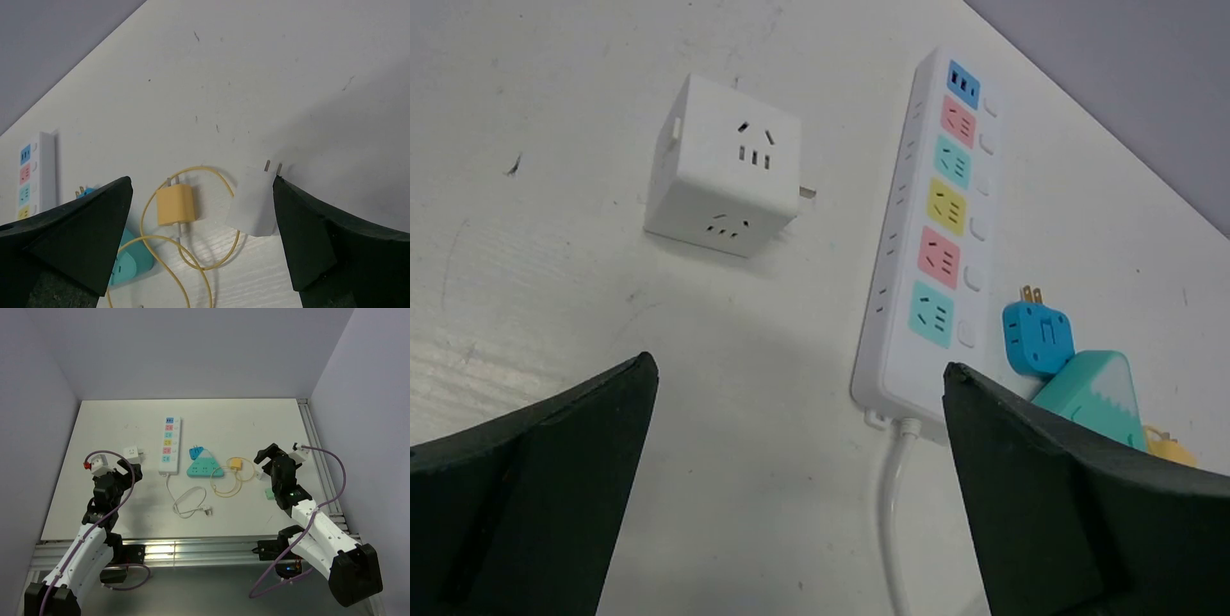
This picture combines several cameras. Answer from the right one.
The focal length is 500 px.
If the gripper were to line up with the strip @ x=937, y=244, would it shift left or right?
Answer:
right
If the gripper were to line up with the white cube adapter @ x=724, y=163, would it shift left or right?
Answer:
left
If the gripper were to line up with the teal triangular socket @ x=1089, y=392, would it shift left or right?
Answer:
right
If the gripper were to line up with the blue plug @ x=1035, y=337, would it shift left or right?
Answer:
right
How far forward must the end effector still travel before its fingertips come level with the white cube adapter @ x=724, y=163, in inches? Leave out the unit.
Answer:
4
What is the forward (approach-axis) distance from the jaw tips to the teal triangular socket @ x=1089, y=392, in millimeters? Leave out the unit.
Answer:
100
